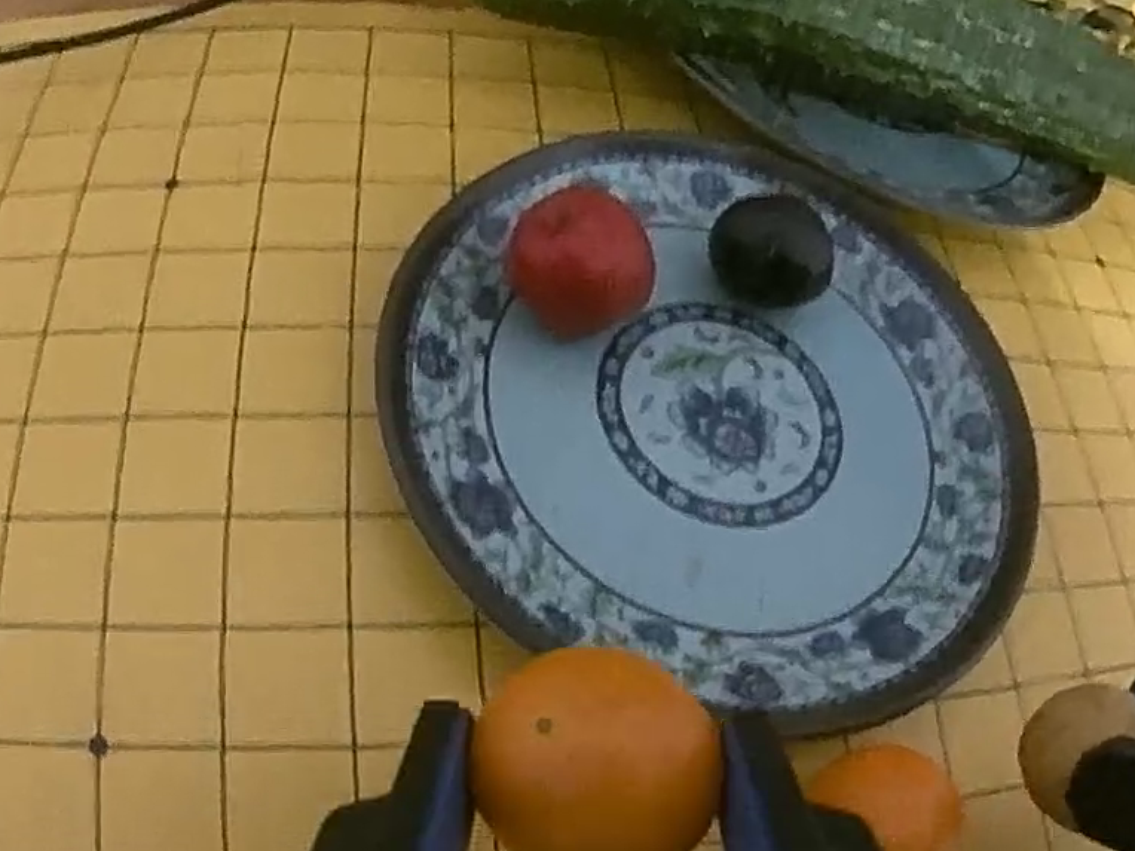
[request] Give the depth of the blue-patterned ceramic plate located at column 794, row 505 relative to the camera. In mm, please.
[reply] 189 mm
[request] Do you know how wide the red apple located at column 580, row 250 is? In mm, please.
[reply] 29 mm
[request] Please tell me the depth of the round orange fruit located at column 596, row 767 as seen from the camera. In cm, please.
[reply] 10.5 cm
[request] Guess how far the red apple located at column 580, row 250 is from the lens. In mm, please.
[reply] 173 mm
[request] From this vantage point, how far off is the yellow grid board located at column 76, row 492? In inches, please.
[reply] 6.3 in
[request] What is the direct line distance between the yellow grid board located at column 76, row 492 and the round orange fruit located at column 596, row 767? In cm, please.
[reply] 12.1 cm
